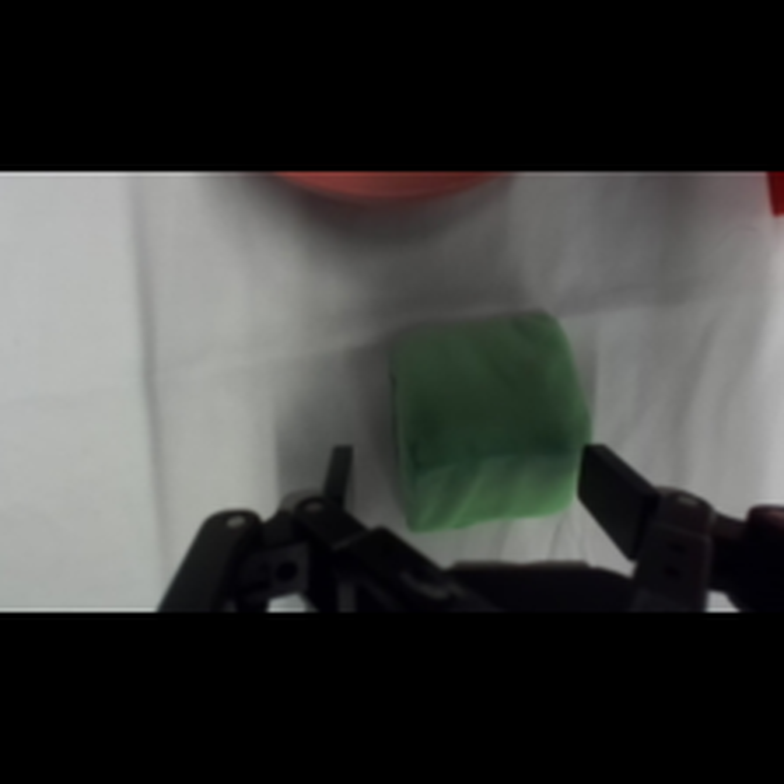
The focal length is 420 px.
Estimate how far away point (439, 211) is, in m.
0.20
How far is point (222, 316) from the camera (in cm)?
20.3
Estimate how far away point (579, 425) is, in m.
0.17
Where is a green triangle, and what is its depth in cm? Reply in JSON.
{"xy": [484, 421], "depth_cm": 16.5}
